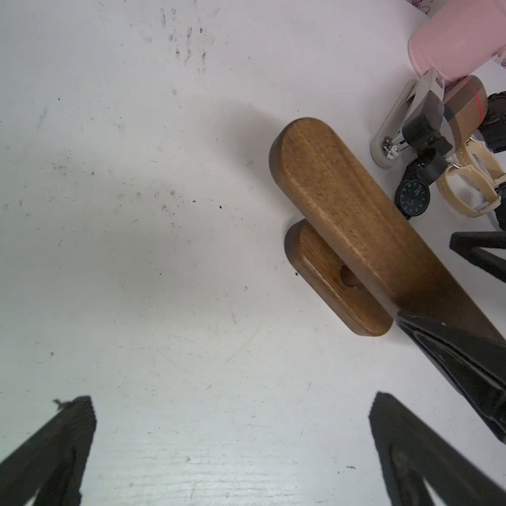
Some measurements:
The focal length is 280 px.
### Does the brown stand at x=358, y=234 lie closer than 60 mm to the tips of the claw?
No

